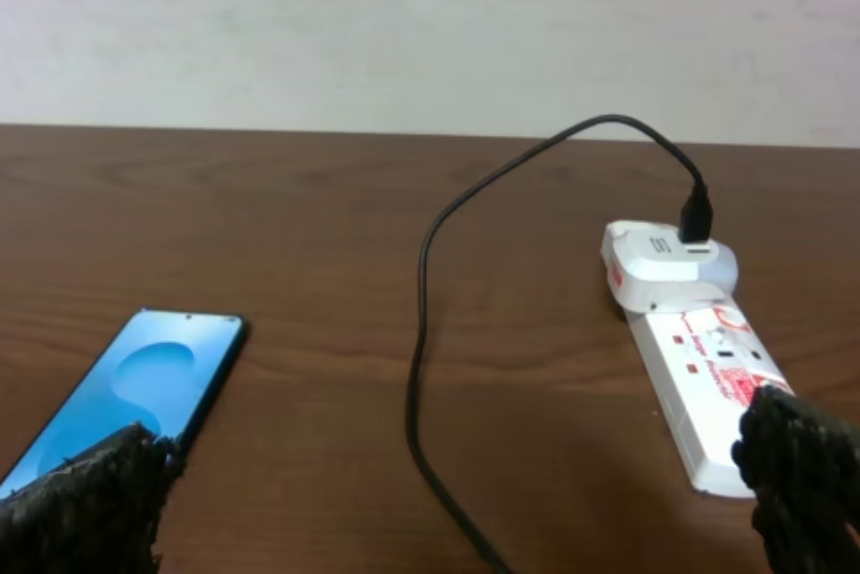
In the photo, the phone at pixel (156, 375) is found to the left of the gripper.
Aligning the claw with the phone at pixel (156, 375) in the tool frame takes 15 centimetres to the left and 13 centimetres down.
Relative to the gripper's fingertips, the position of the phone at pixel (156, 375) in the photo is higher.
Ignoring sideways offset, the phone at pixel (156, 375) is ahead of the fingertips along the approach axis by 19 centimetres.
